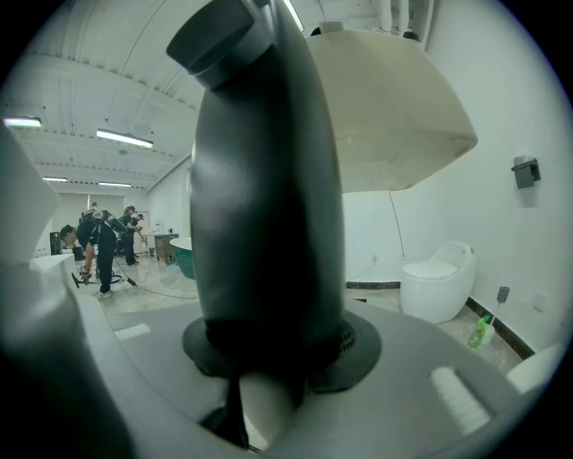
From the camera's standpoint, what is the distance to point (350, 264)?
4.584ft

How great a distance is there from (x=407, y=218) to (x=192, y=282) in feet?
9.493

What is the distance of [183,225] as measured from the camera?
2.881 metres

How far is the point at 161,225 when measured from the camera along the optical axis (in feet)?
11.063

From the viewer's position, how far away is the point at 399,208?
118.0cm

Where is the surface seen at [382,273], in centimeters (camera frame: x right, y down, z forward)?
(105.8, 51.2, 124.4)

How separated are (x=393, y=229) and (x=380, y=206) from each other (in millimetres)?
280

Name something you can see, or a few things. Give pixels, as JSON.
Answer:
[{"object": "cream tray", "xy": [394, 117]}]

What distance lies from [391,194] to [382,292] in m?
1.059

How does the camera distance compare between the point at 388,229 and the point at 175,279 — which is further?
the point at 175,279

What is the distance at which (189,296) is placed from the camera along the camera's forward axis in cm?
131.8

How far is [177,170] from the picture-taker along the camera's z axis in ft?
9.818

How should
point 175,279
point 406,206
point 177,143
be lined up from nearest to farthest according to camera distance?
1. point 406,206
2. point 175,279
3. point 177,143

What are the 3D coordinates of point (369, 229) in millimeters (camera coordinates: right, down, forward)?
(902, 23, 1321)

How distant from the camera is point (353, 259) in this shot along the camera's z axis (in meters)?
1.387

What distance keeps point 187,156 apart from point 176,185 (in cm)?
89.1

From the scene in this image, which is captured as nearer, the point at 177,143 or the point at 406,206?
the point at 406,206

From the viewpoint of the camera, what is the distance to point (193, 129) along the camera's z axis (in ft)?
6.636
